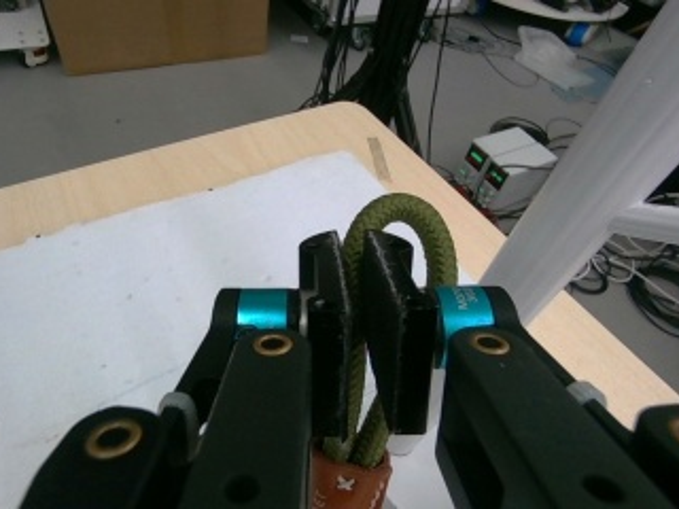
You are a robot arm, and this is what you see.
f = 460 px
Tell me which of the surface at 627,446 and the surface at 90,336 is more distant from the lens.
surface at 90,336
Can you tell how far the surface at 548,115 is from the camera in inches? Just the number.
72
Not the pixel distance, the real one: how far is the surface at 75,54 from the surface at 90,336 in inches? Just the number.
61
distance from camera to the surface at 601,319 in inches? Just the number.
48
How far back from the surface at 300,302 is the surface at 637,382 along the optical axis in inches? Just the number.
10
